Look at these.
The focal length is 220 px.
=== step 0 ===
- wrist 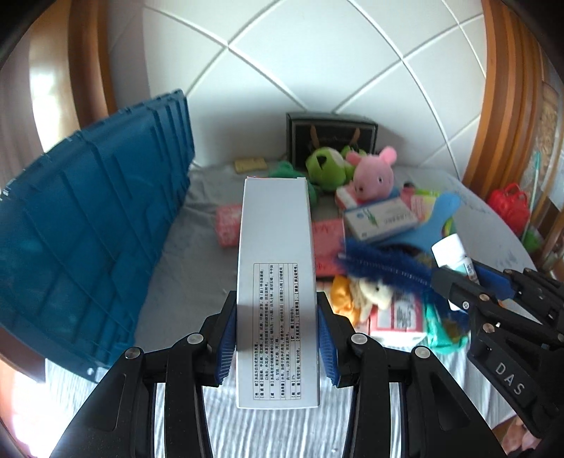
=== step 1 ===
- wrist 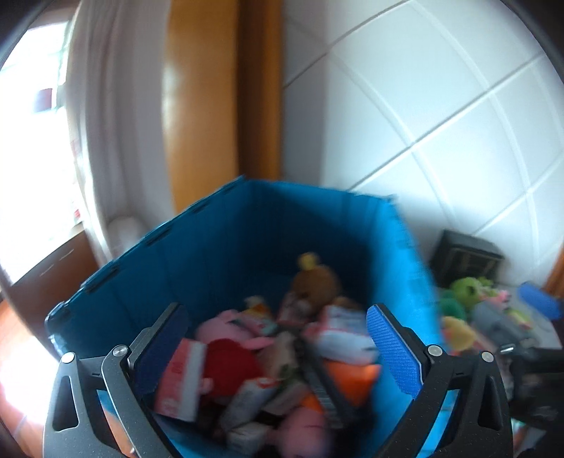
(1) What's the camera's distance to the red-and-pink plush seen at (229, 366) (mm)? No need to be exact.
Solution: 257 mm
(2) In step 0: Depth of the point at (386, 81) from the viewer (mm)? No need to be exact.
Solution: 538 mm
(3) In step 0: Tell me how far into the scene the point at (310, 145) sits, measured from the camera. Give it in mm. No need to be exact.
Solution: 599 mm
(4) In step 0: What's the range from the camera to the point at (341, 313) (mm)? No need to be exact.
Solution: 266 mm
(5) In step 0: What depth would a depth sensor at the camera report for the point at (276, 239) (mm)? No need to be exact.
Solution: 122 mm
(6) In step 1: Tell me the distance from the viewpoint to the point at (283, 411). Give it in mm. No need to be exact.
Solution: 208 mm
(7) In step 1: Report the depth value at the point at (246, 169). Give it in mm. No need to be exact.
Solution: 667 mm
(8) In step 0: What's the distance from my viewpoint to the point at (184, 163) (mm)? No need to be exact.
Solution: 444 mm
